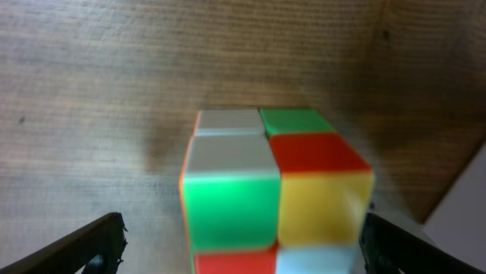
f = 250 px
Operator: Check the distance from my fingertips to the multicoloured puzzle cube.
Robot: about 1.7in
